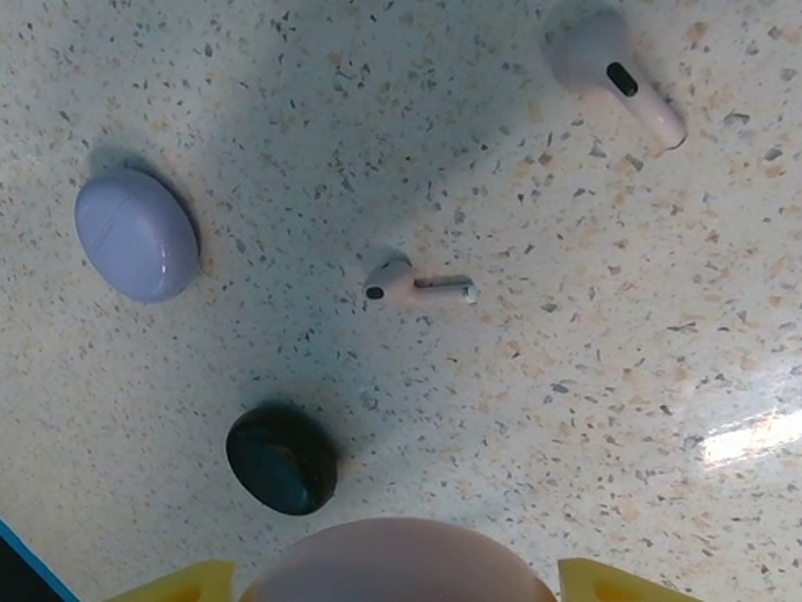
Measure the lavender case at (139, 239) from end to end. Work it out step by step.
Physical size ≈ 4.7 cm
Opposite edges: (100, 176), (175, 295)
Size in pixels = √((175 - 100)² + (295 - 176)²) = 141 px
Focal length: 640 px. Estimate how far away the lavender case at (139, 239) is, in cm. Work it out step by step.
Distance = focal length · physical size / size in pixels = 640 · 4.7 / 141 = 21.3 cm
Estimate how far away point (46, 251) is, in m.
0.288
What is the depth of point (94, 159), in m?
0.238
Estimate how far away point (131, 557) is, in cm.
43.3
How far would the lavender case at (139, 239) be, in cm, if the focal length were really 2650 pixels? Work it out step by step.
Distance = focal length · physical size / size in pixels = 2650 · 4.7 / 141 = 88.3 cm
